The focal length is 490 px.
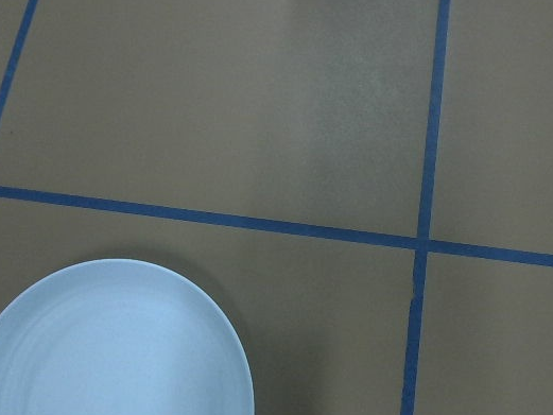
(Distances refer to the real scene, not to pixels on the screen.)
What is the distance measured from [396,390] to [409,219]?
0.138 meters

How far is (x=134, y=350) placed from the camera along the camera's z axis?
1.320 feet

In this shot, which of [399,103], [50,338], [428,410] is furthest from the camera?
[399,103]

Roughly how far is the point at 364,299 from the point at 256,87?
21.6cm

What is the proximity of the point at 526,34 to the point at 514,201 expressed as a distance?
160 millimetres

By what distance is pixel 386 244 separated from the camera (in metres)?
0.406

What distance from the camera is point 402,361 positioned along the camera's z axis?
38.1cm

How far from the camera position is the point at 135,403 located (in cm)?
39.2

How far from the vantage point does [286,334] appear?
0.397 m

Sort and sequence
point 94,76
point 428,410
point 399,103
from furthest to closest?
1. point 94,76
2. point 399,103
3. point 428,410

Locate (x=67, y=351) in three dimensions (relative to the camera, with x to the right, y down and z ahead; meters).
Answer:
(-0.172, 0.119, 0.405)

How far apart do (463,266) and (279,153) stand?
183mm

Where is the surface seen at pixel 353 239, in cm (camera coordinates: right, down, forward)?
(6.5, 2.7, 41.1)

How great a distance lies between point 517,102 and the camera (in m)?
0.428

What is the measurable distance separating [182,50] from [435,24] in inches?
9.42

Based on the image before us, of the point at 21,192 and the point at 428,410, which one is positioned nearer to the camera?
the point at 428,410

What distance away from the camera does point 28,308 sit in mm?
403

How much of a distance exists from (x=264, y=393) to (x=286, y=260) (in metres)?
0.108

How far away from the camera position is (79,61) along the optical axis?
48.4cm

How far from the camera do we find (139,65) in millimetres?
476

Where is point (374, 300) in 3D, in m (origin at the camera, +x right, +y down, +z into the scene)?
(0.080, 0.076, 0.396)

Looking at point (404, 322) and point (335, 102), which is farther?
point (335, 102)
